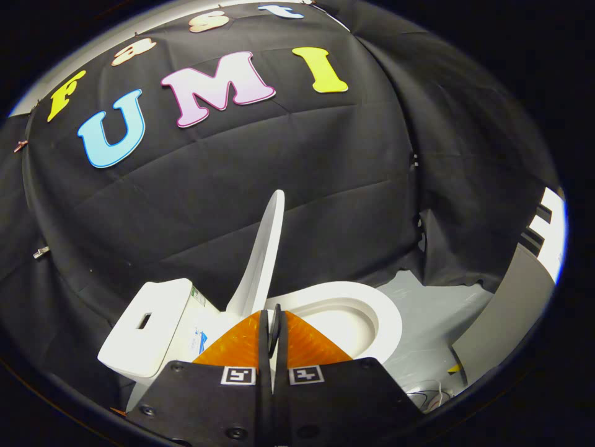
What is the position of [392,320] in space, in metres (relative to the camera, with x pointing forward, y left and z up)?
(0.381, -0.228, -0.249)

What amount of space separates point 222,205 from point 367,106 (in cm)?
74.8

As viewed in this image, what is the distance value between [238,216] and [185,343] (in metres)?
0.499

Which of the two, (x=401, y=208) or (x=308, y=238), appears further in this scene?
(x=401, y=208)

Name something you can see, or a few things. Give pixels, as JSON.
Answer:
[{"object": "lid", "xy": [263, 257]}]

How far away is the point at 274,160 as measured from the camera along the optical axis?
0.666 m

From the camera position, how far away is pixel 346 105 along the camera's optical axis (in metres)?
0.663

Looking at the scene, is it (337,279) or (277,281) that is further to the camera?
(337,279)

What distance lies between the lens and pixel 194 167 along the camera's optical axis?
59.5cm

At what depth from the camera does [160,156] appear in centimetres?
54.2

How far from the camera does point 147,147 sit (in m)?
0.514

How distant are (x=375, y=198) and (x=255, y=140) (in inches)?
21.76

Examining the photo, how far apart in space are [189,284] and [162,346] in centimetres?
23.2

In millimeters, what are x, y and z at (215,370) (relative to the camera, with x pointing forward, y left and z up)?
(58, 32, -70)

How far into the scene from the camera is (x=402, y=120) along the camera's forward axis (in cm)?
74.2

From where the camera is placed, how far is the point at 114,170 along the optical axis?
48.7cm

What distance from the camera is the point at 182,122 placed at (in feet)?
1.735

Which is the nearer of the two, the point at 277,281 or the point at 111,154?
the point at 111,154
